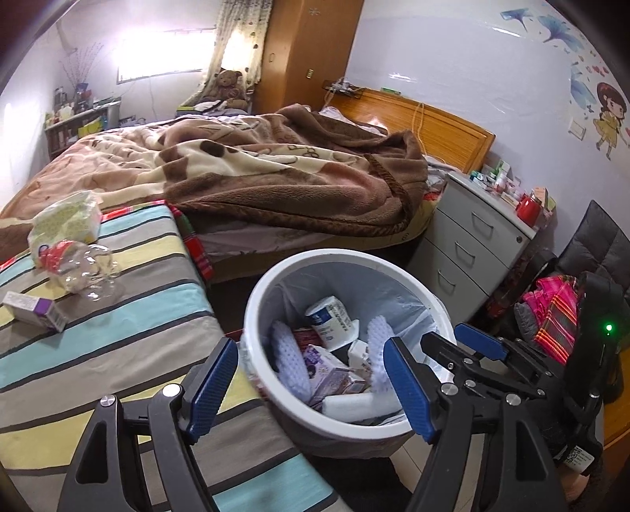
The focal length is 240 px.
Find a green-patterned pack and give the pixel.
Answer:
(65, 223)

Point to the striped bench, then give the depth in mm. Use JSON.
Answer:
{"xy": [118, 347], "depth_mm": 168}

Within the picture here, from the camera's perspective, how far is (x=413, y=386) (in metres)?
0.079

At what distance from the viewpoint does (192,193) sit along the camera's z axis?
0.490 meters

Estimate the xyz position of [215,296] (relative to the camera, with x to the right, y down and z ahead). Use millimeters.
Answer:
(-245, 51, 577)

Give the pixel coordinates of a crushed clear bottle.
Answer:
[83,272]

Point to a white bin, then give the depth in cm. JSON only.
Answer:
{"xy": [343, 256], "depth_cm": 32.4}

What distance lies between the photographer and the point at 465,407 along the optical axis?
0.200 ft

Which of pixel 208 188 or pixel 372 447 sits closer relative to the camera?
pixel 372 447

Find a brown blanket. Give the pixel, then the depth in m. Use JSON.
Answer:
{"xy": [276, 173], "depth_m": 0.637}

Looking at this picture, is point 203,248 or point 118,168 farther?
point 118,168

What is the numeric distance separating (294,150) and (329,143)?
8.01 inches

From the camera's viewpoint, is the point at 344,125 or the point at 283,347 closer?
the point at 283,347

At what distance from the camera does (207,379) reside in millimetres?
81

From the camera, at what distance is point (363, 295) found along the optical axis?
347 mm

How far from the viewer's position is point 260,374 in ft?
0.603

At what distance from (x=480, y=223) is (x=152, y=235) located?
92.6 cm

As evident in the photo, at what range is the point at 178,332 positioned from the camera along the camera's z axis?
0.199 metres

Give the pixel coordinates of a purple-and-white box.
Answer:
(34, 309)

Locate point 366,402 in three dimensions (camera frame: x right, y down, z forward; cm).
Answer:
(6.2, 14.7, 25.1)

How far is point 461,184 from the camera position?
0.709 m

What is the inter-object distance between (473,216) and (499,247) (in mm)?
145

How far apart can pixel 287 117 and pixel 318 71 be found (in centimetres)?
110.1
